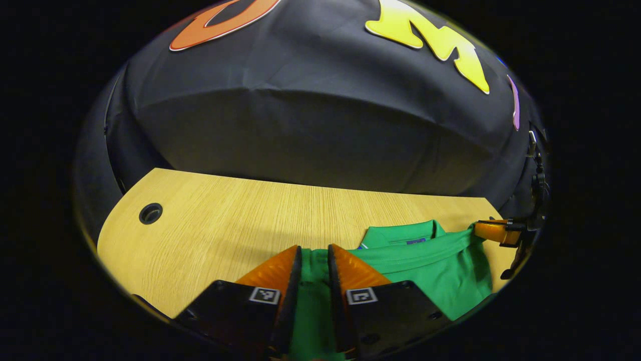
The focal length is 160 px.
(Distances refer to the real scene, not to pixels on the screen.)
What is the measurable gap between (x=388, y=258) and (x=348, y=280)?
9.4 centimetres

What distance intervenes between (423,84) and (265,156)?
29.4 cm

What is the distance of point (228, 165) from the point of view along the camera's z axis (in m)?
0.248

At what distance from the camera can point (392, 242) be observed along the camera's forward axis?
17.9cm

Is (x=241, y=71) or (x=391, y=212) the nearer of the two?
(x=241, y=71)

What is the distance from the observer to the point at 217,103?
176mm

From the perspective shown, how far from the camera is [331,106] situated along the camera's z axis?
0.197 meters

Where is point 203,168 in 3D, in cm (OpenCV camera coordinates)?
(-22.1, -3.3, 24.6)

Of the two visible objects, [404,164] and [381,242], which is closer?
[381,242]

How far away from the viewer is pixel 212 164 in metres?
0.244

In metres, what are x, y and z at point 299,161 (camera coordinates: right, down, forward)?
(-0.031, -0.040, 0.250)

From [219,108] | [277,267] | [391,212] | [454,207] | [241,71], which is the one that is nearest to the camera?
[277,267]

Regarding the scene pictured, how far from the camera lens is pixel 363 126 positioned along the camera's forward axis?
0.706 feet

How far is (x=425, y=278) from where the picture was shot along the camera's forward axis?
12.1cm

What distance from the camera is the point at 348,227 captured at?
0.204 m

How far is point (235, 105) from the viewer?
184mm

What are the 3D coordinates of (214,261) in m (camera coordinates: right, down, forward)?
(-0.112, 0.095, 0.123)

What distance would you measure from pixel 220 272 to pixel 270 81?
0.268 metres

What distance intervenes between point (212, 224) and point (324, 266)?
0.489 ft

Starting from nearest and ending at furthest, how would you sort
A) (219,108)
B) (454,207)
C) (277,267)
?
1. (277,267)
2. (219,108)
3. (454,207)

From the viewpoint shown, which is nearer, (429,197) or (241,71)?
(241,71)

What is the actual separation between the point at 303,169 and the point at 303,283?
19.2 cm

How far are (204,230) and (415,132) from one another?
35.1 centimetres
